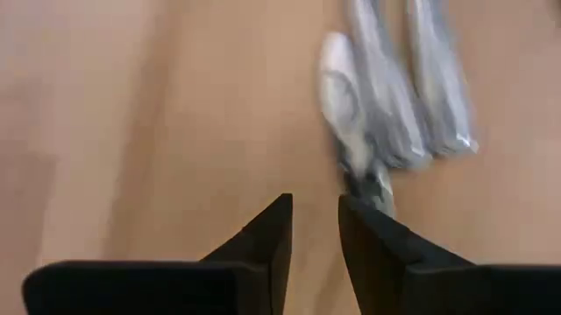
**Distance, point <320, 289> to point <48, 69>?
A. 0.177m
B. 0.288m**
A

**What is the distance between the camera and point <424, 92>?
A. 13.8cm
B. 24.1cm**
A

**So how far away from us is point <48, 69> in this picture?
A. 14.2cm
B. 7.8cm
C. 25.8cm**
A

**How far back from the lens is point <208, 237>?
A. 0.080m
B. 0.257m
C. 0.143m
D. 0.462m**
C

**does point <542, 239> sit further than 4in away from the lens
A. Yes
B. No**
A

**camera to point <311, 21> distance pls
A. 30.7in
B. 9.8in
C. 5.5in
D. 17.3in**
C

